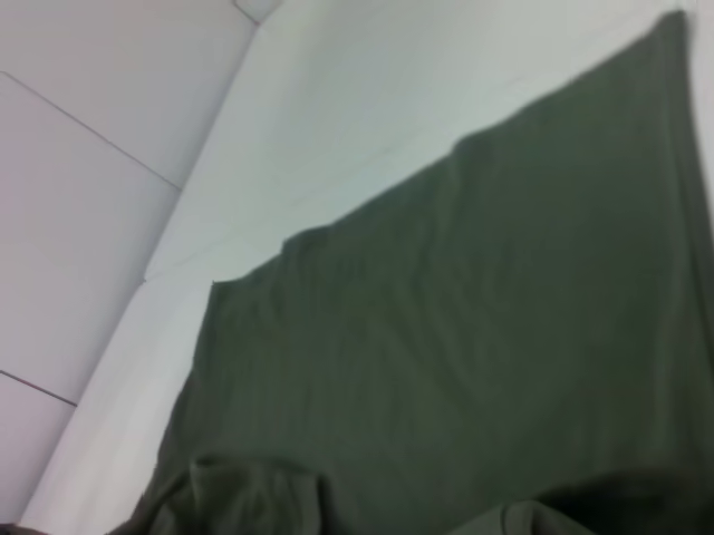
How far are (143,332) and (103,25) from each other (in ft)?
1.775

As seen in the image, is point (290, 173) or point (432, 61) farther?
point (290, 173)

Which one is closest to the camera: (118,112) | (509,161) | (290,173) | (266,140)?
(509,161)

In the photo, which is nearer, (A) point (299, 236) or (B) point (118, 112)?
(A) point (299, 236)

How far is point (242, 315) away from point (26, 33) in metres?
0.668

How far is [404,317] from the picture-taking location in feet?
1.511

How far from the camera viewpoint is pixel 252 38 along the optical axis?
1.301 m

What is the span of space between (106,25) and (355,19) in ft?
1.538

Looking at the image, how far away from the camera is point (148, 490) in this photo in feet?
2.025

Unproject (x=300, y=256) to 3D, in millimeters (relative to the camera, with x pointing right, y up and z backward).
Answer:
(-59, 13, -635)

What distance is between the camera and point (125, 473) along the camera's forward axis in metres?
0.706

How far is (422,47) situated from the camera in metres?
0.689

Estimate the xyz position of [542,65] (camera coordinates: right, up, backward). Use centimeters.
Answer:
(13.3, 15.3, -50.6)

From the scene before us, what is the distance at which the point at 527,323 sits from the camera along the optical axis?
1.208 ft

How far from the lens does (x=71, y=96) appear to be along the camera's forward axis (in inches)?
41.70

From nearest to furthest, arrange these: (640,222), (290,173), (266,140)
(640,222)
(290,173)
(266,140)

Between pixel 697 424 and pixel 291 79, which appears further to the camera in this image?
pixel 291 79

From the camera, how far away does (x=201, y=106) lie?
1.209 metres

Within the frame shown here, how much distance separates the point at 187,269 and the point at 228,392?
0.348m

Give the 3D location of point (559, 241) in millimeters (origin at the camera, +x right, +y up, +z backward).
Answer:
(111, 17, -384)

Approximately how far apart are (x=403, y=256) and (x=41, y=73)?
2.612 ft

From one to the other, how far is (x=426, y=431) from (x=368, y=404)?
6.5cm

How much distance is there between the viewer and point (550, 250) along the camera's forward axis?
15.17 inches
